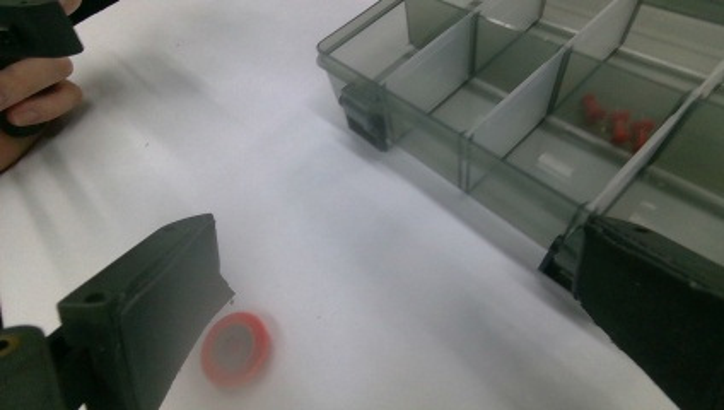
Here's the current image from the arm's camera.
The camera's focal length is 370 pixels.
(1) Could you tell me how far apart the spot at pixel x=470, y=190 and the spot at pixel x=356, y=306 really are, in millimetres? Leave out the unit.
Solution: 72
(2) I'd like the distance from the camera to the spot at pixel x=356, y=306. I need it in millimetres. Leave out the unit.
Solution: 158
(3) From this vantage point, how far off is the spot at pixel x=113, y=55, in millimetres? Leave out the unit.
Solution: 314
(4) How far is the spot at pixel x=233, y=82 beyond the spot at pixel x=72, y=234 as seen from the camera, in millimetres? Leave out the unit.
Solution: 41
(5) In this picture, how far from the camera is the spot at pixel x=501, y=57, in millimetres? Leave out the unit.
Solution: 185
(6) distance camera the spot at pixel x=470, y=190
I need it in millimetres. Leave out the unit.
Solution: 166
